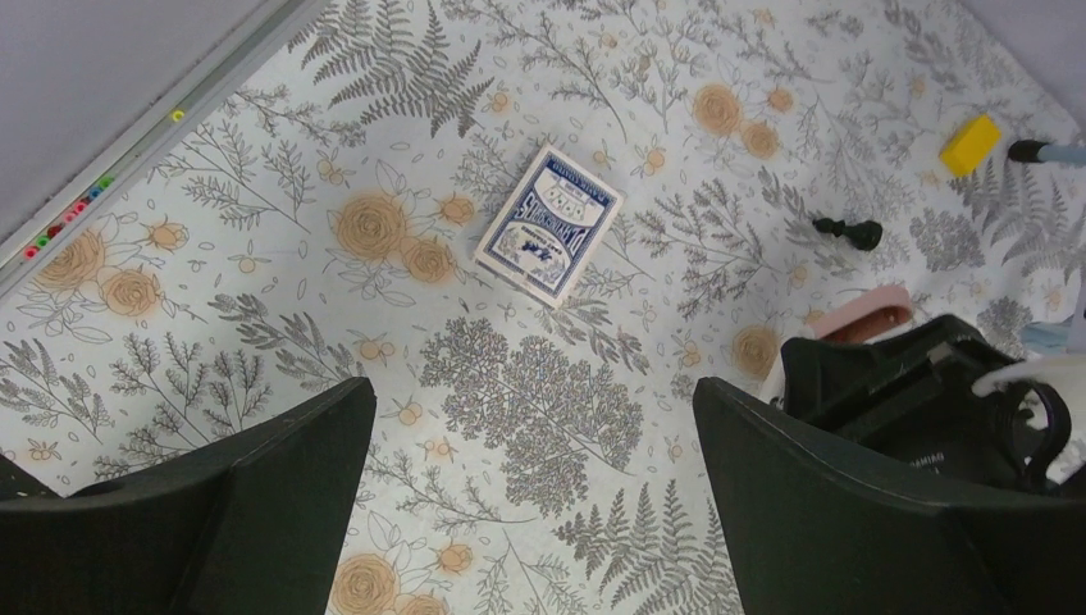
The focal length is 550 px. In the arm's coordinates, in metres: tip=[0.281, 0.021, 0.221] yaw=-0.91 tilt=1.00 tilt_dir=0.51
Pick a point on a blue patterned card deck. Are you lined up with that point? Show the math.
Blue patterned card deck: at (544, 233)
Where the gripper would land if lowered vertically: (467, 379)
Offset right in the picture ~ 0.045 m
Offset up in the picture ~ 0.093 m
Picture right, in the arm's axes = (cos(yaw), sin(yaw)) = (cos(-0.91), sin(-0.91)) = (0.614, -0.790)
Picture up, in the arm's axes = (-sin(yaw), cos(yaw)) = (0.790, 0.614)
Move = offset right * picture right + offset up * picture up = 0.045 * (0.614, -0.790) + 0.093 * (0.790, 0.614) = (0.101, 0.022) m
Target = tip + move = (0.281, 0.021) + (0.101, 0.022) = (0.382, 0.043) m
Distance to move = sqrt(0.101**2 + 0.022**2) = 0.103 m
Lined up (within 0.02 m)? 0.103 >= 0.02, so no
